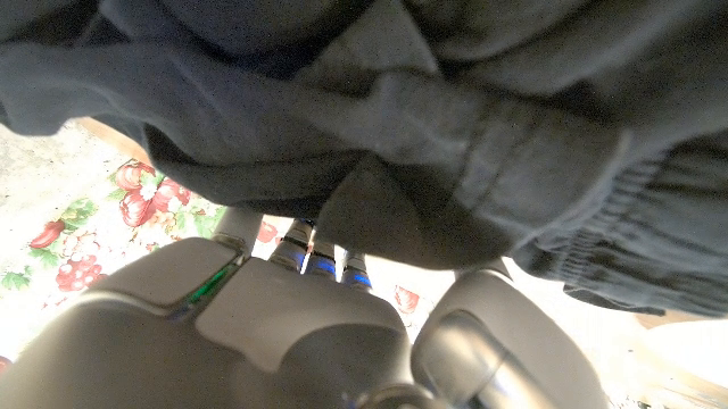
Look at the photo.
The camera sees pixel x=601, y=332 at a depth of 27.4 centimetres.
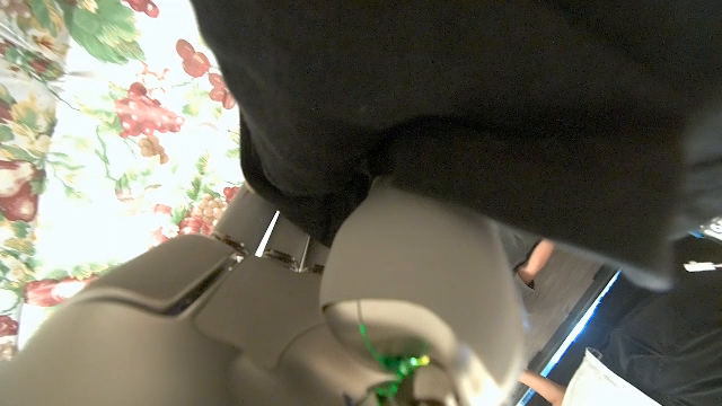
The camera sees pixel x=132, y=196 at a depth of 43.4 centimetres.
